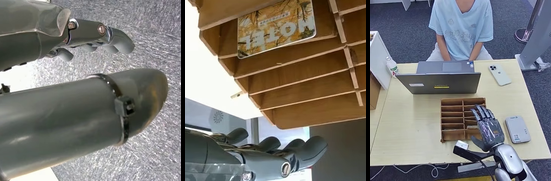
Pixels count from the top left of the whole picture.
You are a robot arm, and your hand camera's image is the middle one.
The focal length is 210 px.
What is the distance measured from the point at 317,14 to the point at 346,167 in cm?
17.0

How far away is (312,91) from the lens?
0.214 metres

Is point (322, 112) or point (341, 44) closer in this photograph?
point (341, 44)

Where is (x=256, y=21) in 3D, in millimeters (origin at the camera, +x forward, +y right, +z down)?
(148, -13, -48)

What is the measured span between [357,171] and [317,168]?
0.153 ft

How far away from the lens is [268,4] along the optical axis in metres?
0.147

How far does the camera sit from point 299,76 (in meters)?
0.200

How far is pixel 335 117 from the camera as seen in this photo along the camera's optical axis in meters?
0.221

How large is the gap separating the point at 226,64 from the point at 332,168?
16.9 cm

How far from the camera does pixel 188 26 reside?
280 millimetres

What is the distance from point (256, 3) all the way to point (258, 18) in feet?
0.035

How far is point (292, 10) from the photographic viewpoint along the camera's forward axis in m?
0.138

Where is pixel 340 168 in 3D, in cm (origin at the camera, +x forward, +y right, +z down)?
(24.4, 7.5, 8.9)

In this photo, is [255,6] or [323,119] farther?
[323,119]

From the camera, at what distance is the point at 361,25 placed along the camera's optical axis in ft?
0.539

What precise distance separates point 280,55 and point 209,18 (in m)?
0.065

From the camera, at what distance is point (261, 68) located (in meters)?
0.191

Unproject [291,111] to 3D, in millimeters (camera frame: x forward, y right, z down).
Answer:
(241, 18, 24)

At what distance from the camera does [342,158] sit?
0.807 feet

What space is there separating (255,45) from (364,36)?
0.270ft
